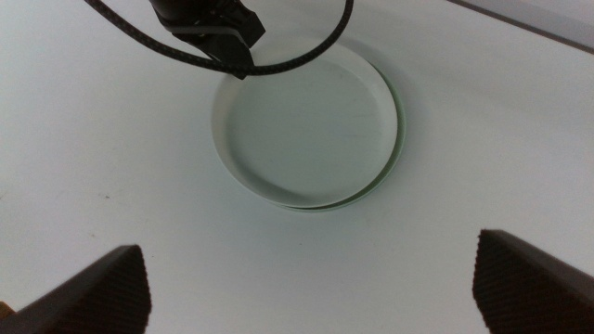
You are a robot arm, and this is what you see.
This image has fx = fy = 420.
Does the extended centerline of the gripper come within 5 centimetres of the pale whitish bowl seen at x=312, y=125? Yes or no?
yes
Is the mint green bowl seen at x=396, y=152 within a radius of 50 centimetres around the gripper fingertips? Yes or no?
yes
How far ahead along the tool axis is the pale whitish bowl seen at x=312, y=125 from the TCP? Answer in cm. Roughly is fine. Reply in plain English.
33 centimetres more.
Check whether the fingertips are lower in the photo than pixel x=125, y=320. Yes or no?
No.
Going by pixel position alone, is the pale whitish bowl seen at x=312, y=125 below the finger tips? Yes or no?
No.
